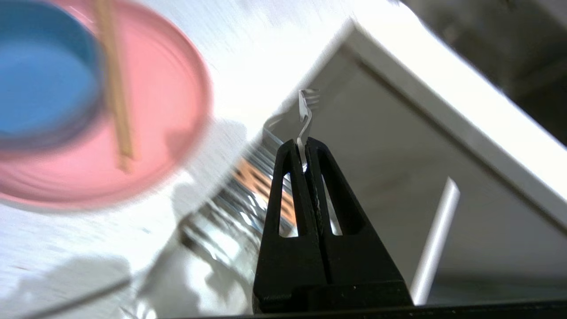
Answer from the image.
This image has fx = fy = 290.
the depth at the point at (248, 152) (centimeters)? A rough figure will do. Just the number.
27

Judge whether the point at (502, 106) lies more than 70 cm away from the camera. Reply YES or NO.
NO

